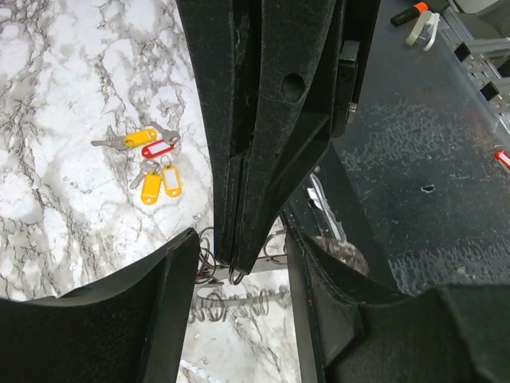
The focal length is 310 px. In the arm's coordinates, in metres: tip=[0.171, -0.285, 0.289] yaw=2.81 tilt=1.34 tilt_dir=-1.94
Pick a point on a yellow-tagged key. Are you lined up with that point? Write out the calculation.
Yellow-tagged key: pixel (153, 179)
Going straight down, the gripper lands at: (242, 234)
Error right in the image ≈ -0.100 m
Error up in the image ≈ 0.169 m
Image right, in the arm's axes = (cos(yaw), sin(yaw)) = (cos(2.81), sin(2.81)) = (-0.946, 0.326)
Image up, in the arm's axes = (-sin(yaw), cos(yaw)) = (-0.326, -0.946)
Move = error right × image right + error up × image up = -0.100 × (-0.946, 0.326) + 0.169 × (-0.326, -0.946) = (0.040, -0.192) m
Goal = tip + move = (0.171, -0.285) + (0.040, -0.192) = (0.211, -0.477) m
Length of the move = √(0.040² + (-0.192)²) = 0.196 m
Lined up (within 0.02 m)? 0.196 ≥ 0.02, so no
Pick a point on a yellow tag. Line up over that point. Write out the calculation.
Yellow tag: pixel (146, 136)
Going straight down, the gripper lands at: (242, 234)
Error right in the image ≈ -0.121 m
Error up in the image ≈ 0.241 m
Image right, in the arm's axes = (cos(yaw), sin(yaw)) = (cos(2.81), sin(2.81)) = (-0.946, 0.326)
Image up, in the arm's axes = (-sin(yaw), cos(yaw)) = (-0.326, -0.946)
Move = error right × image right + error up × image up = -0.121 × (-0.946, 0.326) + 0.241 × (-0.326, -0.946) = (0.036, -0.267) m
Goal = tip + move = (0.171, -0.285) + (0.036, -0.267) = (0.207, -0.552) m
Length of the move = √(0.036² + (-0.267)²) = 0.269 m
Already lined up (within 0.02 m)? 0.269 ≥ 0.02, so no
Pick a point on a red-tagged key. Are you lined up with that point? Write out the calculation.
Red-tagged key: pixel (156, 148)
Going straight down, the gripper lands at: (242, 234)
Error right in the image ≈ -0.103 m
Error up in the image ≈ 0.222 m
Image right, in the arm's axes = (cos(yaw), sin(yaw)) = (cos(2.81), sin(2.81)) = (-0.946, 0.326)
Image up, in the arm's axes = (-sin(yaw), cos(yaw)) = (-0.326, -0.946)
Move = error right × image right + error up × image up = -0.103 × (-0.946, 0.326) + 0.222 × (-0.326, -0.946) = (0.025, -0.244) m
Goal = tip + move = (0.171, -0.285) + (0.025, -0.244) = (0.196, -0.529) m
Length of the move = √(0.025² + (-0.244)²) = 0.245 m
Lined up (within 0.02 m)? 0.245 ≥ 0.02, so no
